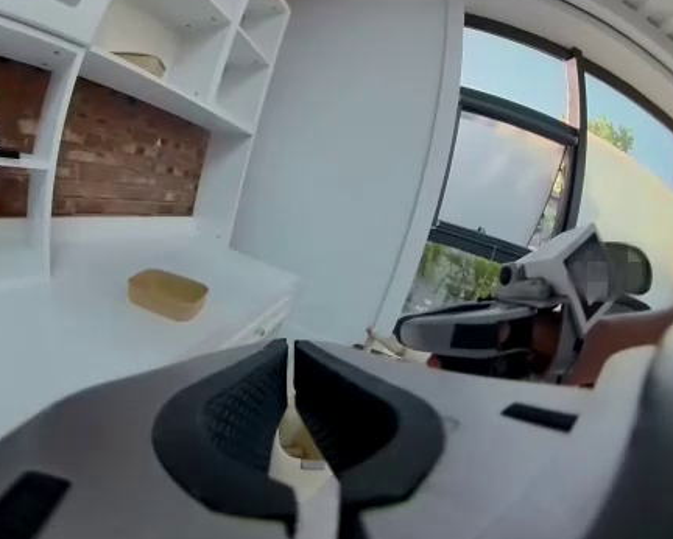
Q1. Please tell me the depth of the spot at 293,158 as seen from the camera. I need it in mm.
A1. 1149 mm.

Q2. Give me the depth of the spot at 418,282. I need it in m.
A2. 1.500 m.

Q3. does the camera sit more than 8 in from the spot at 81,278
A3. Yes.

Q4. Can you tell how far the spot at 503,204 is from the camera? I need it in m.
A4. 1.377 m.

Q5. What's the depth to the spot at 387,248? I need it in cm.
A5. 116.5 cm.

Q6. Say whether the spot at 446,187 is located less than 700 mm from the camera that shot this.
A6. No.

